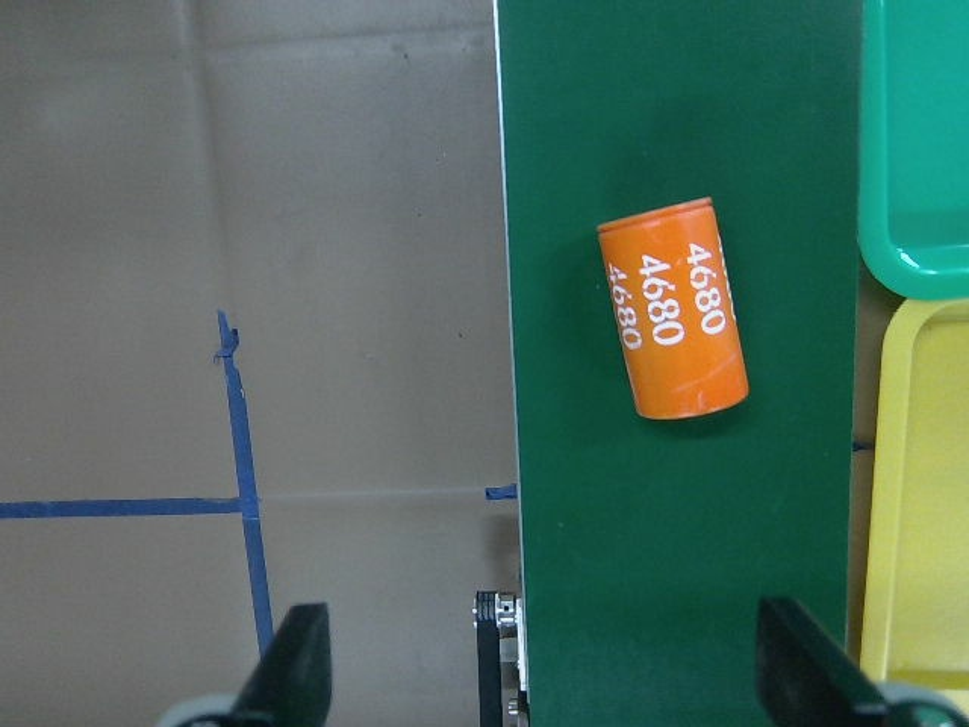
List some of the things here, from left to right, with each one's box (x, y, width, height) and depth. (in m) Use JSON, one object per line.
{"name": "green conveyor belt", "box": [498, 0, 362, 727], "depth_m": 0.321}
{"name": "orange cylindrical battery", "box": [598, 198, 151, 222], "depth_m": 0.276}
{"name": "green plastic tray", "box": [860, 0, 109, 300], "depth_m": 0.352}
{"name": "yellow plastic tray", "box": [862, 300, 107, 410], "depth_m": 0.394}

